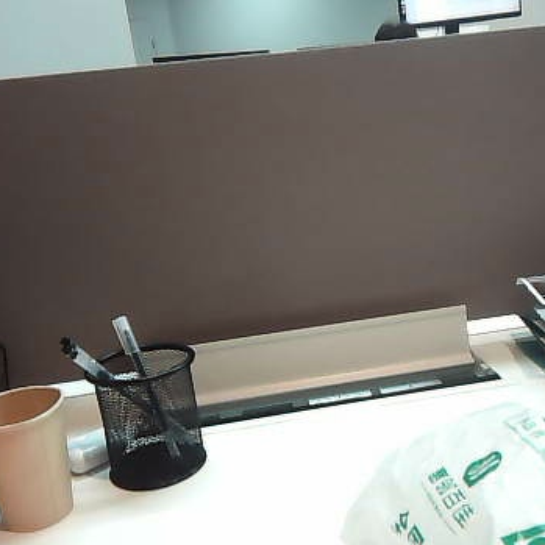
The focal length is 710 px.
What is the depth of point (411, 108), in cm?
75.4
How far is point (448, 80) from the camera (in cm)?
75.3
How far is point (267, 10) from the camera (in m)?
5.18
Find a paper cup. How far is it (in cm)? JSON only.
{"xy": [16, 427], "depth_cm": 50.9}
